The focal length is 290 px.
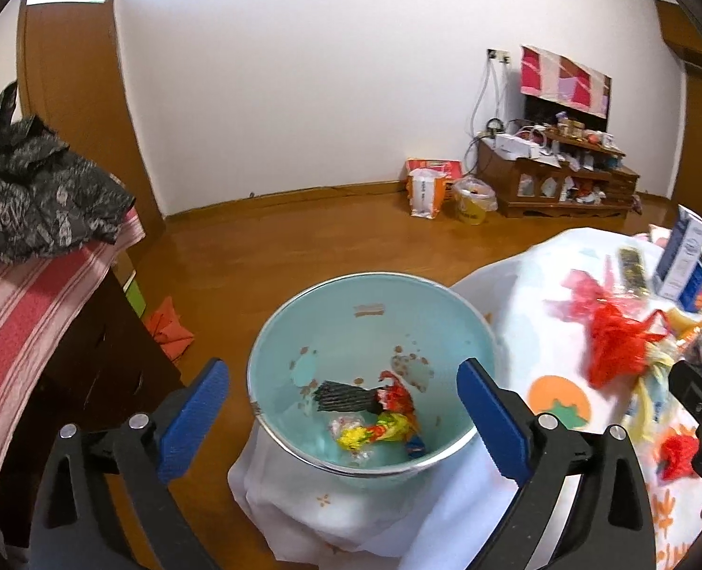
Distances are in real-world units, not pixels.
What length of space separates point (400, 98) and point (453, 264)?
110.1cm

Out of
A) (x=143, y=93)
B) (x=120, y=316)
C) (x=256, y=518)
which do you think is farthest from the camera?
(x=143, y=93)

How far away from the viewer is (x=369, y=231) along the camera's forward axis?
5.179ft

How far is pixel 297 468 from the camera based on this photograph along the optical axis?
13.53 inches

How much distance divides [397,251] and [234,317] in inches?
32.27

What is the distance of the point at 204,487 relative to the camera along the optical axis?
24.01 inches

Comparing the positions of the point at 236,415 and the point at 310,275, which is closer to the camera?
the point at 236,415

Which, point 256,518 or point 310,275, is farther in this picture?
point 310,275

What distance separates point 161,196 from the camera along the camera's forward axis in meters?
1.814

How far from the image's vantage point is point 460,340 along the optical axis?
0.290 meters

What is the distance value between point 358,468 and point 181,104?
2.115 meters

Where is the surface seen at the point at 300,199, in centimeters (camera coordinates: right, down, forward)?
(-34.6, -59.5, 193.6)

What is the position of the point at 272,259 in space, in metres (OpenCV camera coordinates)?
(-0.399, -0.128, 1.443)

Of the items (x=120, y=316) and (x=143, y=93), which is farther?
(x=143, y=93)

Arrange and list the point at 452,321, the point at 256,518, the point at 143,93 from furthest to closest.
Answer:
the point at 143,93 > the point at 256,518 > the point at 452,321

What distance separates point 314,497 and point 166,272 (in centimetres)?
154.9

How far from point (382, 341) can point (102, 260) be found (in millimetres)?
555

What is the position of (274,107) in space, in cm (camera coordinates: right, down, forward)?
(-46.6, -110.5, 152.1)

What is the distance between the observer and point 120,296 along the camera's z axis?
19.86 inches

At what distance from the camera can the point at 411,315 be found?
34.1cm

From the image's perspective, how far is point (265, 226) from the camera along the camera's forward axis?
5.622ft

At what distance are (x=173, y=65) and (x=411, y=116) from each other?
1612 millimetres

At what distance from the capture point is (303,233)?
161.6 centimetres
